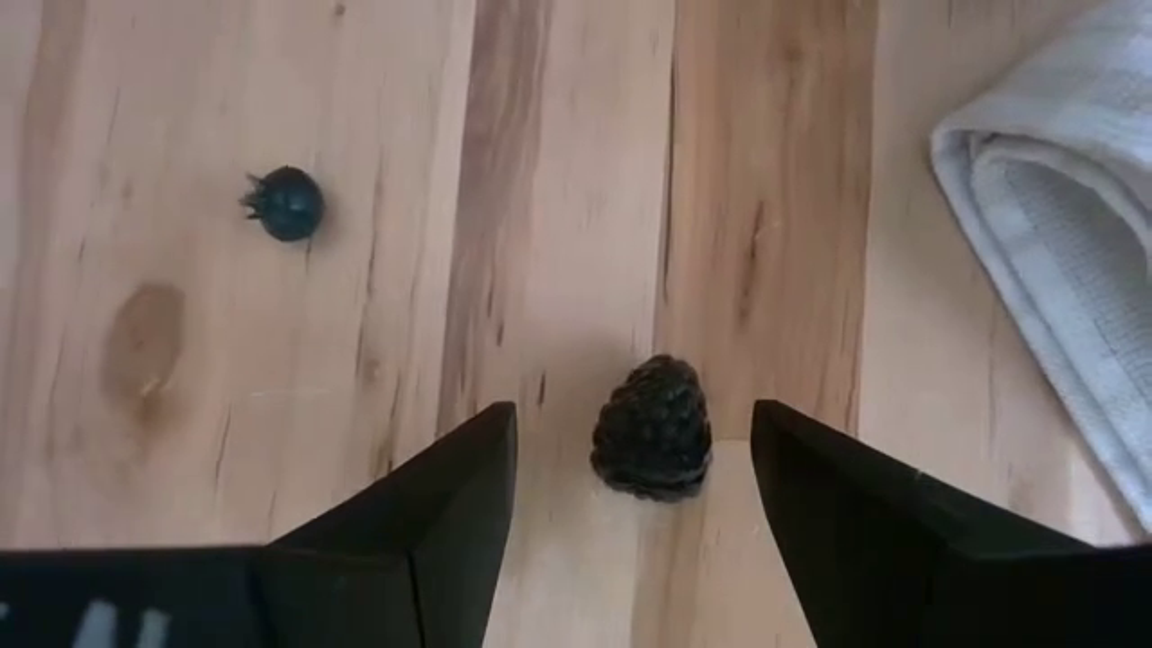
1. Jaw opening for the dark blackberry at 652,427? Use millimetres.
22
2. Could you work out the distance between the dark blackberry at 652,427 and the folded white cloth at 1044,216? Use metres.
0.086
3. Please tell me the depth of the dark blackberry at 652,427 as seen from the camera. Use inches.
4.1
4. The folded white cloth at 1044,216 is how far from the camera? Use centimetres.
11.2
